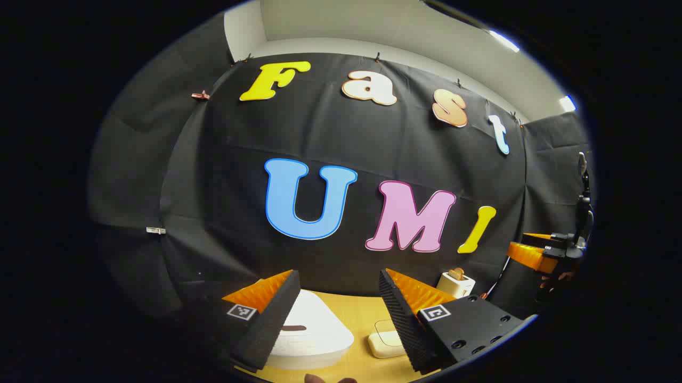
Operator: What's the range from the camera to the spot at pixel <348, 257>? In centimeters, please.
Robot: Looks like 64.6 centimetres.
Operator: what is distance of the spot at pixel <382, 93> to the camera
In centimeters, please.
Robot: Estimated at 61.1 centimetres.
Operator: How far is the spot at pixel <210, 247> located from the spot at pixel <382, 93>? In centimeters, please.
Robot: About 111.2 centimetres apart.
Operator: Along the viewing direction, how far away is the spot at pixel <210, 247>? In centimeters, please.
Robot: It's about 58.3 centimetres away.
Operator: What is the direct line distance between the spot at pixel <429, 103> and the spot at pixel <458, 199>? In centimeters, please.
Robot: 52.1 centimetres or so.
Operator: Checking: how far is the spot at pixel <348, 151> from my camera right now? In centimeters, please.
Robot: Maybe 59.9 centimetres.
